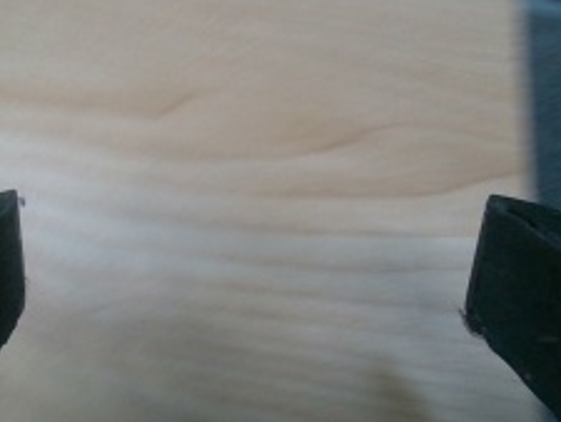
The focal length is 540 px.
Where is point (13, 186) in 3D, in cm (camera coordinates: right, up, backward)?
(-7.3, 0.7, -13.9)

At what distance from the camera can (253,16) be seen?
0.610 feet

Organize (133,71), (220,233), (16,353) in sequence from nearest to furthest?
(16,353)
(220,233)
(133,71)

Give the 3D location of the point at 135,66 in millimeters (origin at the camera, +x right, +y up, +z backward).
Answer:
(-46, 46, -168)

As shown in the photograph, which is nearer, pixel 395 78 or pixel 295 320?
pixel 295 320

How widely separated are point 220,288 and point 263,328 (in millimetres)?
14

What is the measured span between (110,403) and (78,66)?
0.106 m

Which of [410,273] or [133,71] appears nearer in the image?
[410,273]

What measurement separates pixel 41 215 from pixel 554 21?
130.5cm

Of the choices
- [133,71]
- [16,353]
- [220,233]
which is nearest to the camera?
[16,353]

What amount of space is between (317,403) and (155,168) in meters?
0.073

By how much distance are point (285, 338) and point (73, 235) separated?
59 mm

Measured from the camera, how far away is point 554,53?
115.8cm

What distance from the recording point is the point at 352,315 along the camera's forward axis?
0.131 m

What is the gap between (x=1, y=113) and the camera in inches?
5.99

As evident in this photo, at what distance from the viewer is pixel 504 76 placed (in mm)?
179

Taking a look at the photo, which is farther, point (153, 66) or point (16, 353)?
point (153, 66)

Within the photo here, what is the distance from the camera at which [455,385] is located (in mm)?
125

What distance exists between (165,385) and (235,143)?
7.0 centimetres

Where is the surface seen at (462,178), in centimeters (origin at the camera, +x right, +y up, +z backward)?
(4.8, 0.9, -15.6)

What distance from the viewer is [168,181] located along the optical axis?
0.145 meters

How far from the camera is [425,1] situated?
197mm

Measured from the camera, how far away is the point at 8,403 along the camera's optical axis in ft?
0.359
